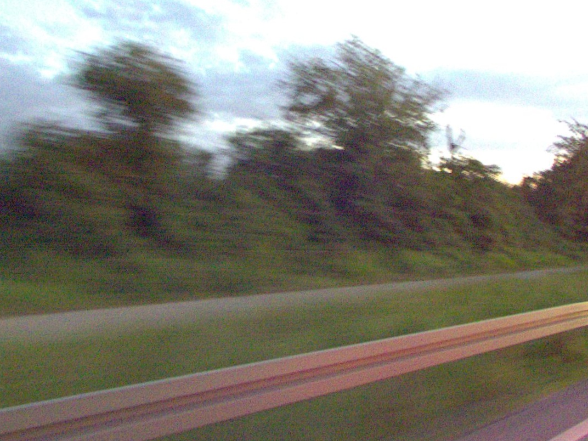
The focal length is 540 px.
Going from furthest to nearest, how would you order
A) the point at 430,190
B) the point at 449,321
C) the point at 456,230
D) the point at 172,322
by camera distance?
the point at 456,230, the point at 430,190, the point at 449,321, the point at 172,322

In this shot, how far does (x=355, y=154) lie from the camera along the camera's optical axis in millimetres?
21335

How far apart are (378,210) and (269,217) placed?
5277mm

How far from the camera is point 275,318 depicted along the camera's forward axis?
8068mm

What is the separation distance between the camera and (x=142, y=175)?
1539cm

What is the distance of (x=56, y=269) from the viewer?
36.5 ft

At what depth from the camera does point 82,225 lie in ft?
39.3

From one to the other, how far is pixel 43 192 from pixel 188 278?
12.8 feet

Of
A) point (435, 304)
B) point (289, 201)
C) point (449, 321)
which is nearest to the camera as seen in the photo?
point (449, 321)

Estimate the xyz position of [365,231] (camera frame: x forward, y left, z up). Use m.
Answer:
(20.06, -2.58, -0.41)

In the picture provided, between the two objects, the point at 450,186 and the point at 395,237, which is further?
the point at 450,186

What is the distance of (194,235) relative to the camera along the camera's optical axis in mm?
14326

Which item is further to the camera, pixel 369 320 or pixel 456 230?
pixel 456 230

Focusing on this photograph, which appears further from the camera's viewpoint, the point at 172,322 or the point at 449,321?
the point at 449,321

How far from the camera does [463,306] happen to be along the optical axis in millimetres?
9174

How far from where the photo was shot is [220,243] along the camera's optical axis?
14.5m

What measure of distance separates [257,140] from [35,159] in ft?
32.3

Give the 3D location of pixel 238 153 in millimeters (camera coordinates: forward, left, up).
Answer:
(20659, 2112, 2460)

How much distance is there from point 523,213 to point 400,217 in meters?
14.4

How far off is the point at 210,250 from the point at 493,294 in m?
6.97

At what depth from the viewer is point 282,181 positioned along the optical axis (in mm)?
19157

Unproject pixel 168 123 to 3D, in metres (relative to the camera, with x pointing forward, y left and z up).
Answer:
(16.29, 3.81, 2.82)

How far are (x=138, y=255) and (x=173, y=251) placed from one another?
1658mm
